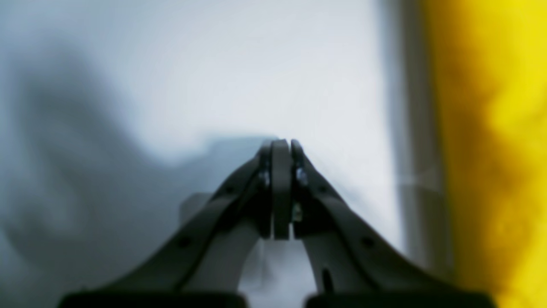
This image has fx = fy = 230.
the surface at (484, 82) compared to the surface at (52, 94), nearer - the surface at (484, 82)
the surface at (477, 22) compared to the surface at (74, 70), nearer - the surface at (477, 22)
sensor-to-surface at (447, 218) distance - 12.5 cm
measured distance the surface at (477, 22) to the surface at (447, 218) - 9.8 cm
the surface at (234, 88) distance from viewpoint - 12.7 cm
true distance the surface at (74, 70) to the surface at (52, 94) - 1.8 cm
